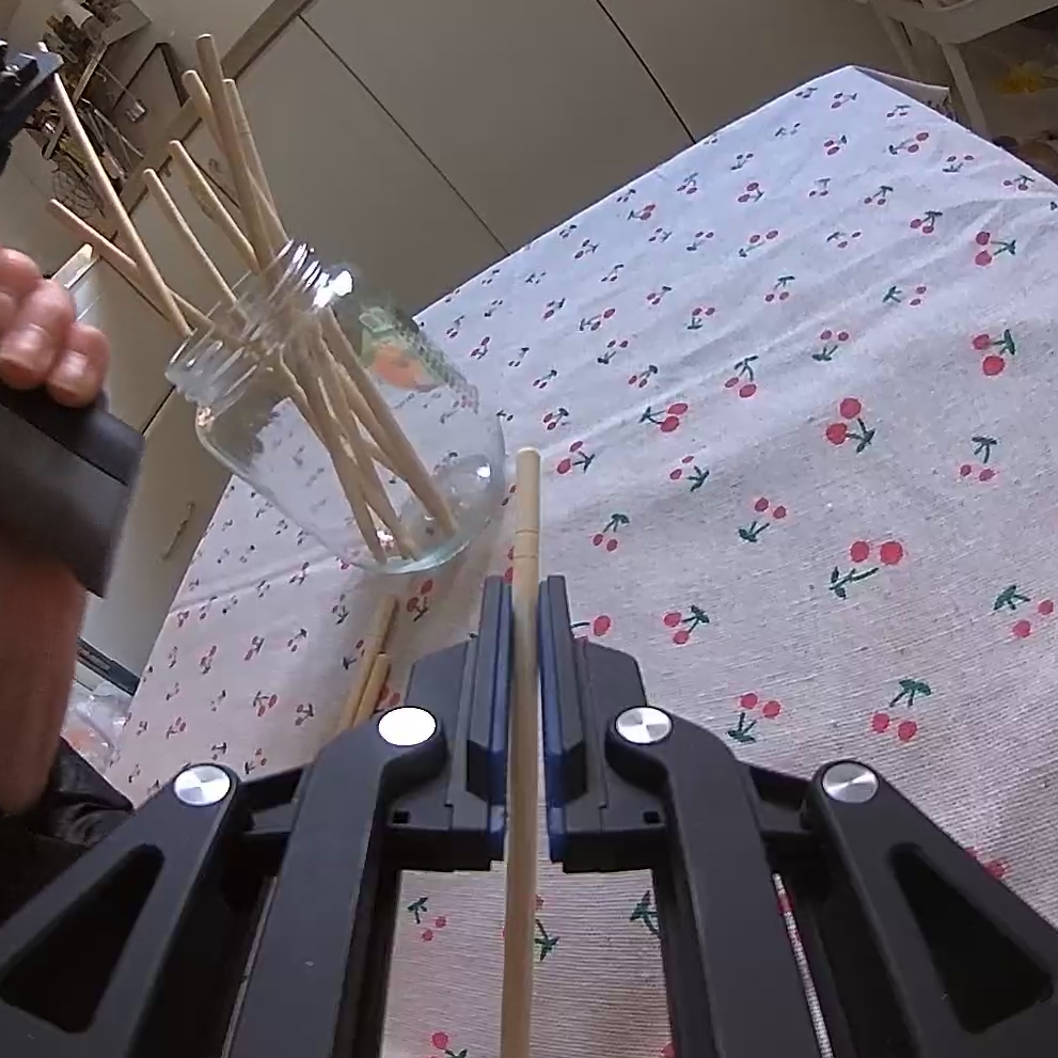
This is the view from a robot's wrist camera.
I'm wondering whether the jar is less wide than 62 mm.
Nope.
depth check: the cloth near (909, 477) vs the jar, which is farther
The jar.
